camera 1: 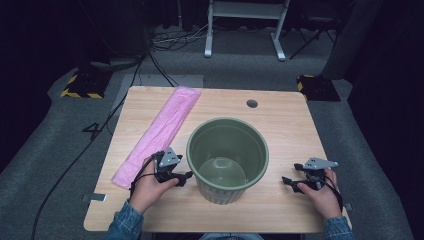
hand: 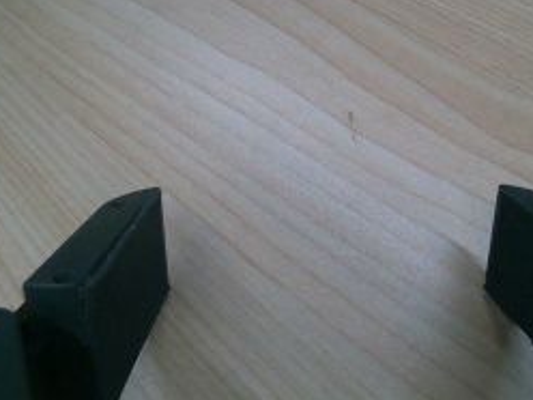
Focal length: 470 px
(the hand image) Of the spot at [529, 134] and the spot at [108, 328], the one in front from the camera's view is the spot at [108, 328].
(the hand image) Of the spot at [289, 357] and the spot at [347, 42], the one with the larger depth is the spot at [347, 42].
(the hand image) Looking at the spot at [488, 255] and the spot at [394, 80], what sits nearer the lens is the spot at [488, 255].
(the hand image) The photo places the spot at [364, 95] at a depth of 12.8 centimetres.
